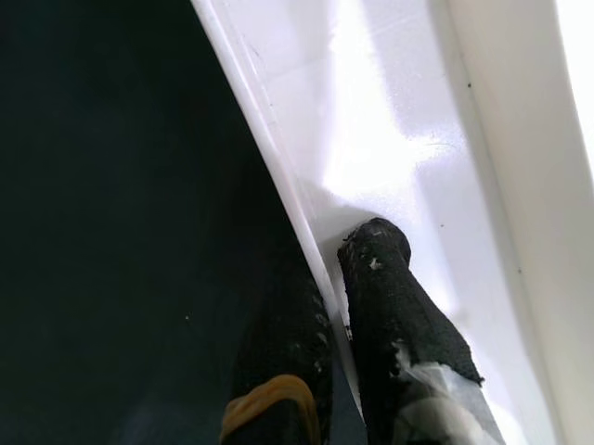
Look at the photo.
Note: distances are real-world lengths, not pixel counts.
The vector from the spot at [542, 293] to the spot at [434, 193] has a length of 4.5 centimeters.
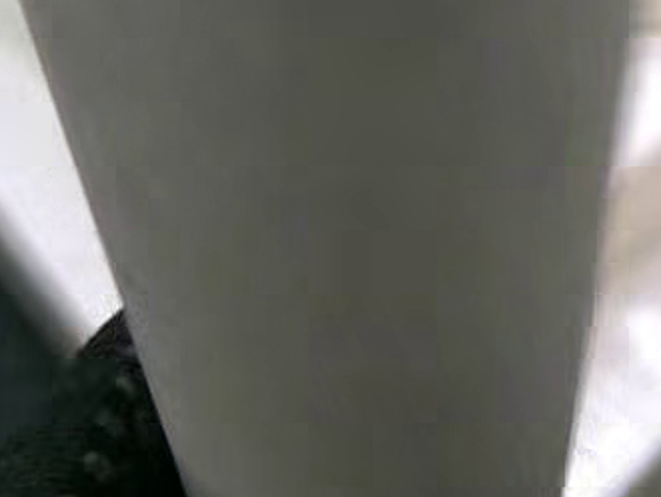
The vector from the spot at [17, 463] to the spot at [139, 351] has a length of 1.2 centimeters.
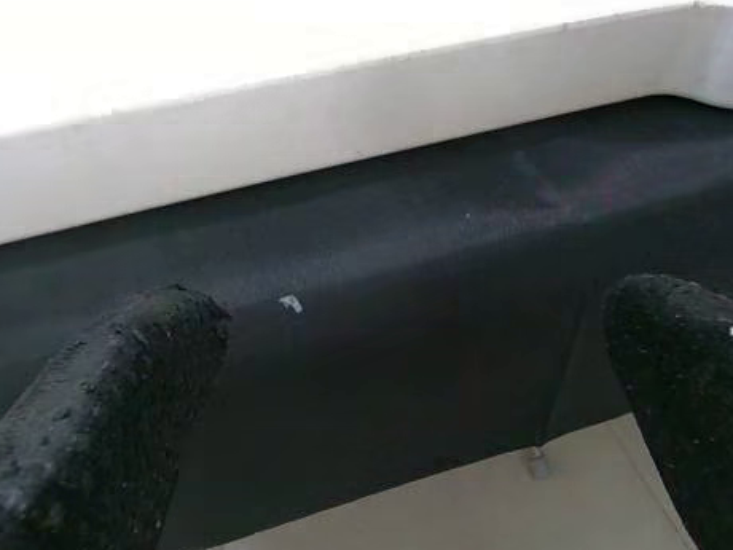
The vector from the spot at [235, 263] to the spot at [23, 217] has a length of 6.4 centimeters.
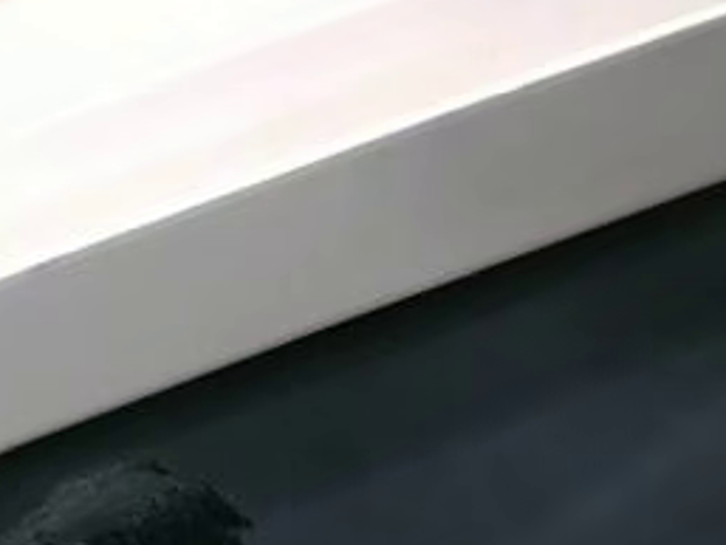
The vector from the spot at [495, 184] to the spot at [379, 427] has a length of 4.5 centimeters.
